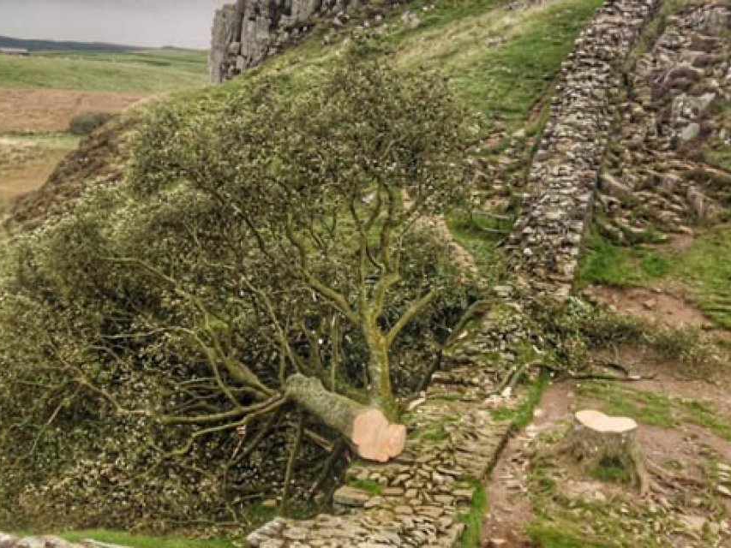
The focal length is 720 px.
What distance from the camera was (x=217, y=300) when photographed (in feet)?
66.1

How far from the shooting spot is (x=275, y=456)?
19120mm

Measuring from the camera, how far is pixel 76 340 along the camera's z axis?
18.2m

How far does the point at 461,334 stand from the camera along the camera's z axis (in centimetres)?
2259

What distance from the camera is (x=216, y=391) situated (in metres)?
19.4

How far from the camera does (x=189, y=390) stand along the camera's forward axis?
18496 mm

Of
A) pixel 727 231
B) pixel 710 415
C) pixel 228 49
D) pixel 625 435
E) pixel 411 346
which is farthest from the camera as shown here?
pixel 228 49

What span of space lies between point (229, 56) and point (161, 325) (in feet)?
204

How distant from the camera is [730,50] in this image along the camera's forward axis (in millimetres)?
36745

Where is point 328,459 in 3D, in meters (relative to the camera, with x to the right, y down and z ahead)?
(-0.88, 4.38, 16.90)

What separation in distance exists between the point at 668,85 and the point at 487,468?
2759cm

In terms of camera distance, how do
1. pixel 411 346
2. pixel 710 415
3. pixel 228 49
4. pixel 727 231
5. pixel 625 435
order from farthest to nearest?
1. pixel 228 49
2. pixel 727 231
3. pixel 411 346
4. pixel 710 415
5. pixel 625 435

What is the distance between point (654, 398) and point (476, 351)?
483 centimetres

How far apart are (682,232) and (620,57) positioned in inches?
608

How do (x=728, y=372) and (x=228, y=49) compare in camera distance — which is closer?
(x=728, y=372)

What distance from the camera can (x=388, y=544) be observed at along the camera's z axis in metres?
12.7

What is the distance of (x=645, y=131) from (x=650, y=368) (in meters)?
16.2

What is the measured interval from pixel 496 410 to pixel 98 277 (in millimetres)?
11317

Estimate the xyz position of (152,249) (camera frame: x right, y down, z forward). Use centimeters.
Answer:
(-596, -68, 1969)

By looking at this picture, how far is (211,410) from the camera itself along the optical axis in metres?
19.1

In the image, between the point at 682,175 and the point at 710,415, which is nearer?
the point at 710,415

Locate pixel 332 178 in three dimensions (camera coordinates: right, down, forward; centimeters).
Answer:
(-98, -276, 2070)

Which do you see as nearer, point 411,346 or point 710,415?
point 710,415
